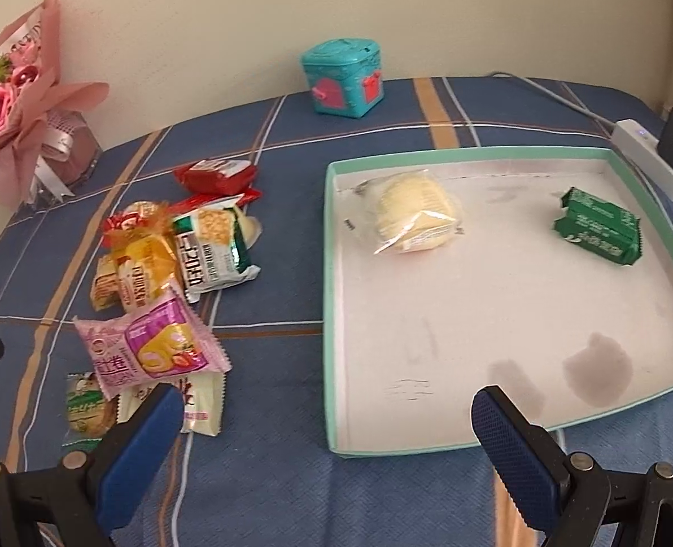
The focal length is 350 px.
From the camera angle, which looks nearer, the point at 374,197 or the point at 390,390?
the point at 390,390

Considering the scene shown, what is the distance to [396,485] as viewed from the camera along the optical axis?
0.544 feet

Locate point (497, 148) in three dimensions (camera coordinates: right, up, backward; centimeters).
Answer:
(14.5, 11.3, -27.5)

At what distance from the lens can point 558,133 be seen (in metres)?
0.32

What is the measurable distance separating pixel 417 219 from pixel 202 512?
0.762 feet

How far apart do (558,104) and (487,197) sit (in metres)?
0.26

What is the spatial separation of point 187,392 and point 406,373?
141mm

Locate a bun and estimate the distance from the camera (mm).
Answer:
[417, 212], 218 mm

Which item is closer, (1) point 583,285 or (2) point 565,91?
(1) point 583,285

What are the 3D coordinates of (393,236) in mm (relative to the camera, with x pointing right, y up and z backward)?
(36, 23, -216)

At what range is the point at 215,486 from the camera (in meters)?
0.18

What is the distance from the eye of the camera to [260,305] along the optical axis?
0.25 meters

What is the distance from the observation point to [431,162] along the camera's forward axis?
0.947 ft

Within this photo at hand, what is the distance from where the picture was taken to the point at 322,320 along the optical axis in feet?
0.78

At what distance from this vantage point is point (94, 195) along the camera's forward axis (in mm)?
430

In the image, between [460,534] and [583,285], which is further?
[583,285]

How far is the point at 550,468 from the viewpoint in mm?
60

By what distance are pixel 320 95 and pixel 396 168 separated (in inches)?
6.84

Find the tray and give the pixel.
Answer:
(669,248)
